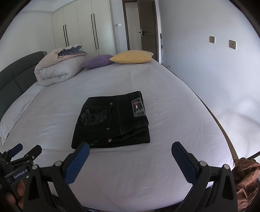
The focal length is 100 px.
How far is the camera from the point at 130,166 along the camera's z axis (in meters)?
0.258

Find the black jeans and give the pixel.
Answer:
(112,120)

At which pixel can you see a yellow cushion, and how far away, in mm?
(131, 57), 1024 mm

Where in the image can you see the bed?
(162, 101)

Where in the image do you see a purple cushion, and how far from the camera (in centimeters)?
(97, 61), 113.1 centimeters

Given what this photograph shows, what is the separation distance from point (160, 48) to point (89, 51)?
2019mm

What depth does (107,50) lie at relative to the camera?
2258 millimetres

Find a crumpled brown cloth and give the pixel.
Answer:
[245,176]

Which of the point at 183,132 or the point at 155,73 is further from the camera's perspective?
the point at 155,73

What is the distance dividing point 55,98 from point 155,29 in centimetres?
296.2

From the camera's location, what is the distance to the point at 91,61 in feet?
3.706

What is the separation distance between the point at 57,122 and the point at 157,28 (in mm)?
3174

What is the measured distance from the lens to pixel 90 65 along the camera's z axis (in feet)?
3.711

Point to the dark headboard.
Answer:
(14, 78)

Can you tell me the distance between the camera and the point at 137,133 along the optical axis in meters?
0.306

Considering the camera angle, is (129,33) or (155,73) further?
(129,33)

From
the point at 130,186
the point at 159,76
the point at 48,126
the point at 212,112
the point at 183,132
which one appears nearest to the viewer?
the point at 130,186

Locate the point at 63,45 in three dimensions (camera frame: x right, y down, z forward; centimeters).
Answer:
(-176.1, -175.2, 173.9)

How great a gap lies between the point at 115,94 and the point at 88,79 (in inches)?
18.95

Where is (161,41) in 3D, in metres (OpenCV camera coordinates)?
(0.938, -2.101, 2.329)

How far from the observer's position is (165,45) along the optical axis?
2.171 metres

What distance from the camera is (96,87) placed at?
698 millimetres

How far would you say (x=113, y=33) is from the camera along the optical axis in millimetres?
2002
